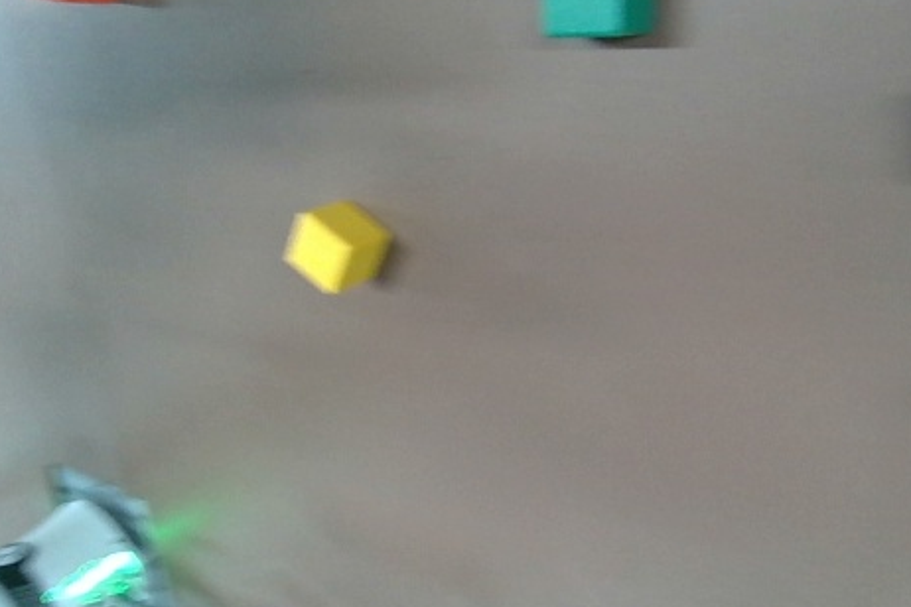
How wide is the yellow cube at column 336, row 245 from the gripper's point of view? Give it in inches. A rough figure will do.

Approximately 3 in

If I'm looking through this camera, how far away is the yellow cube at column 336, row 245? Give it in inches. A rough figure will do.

Approximately 23 in

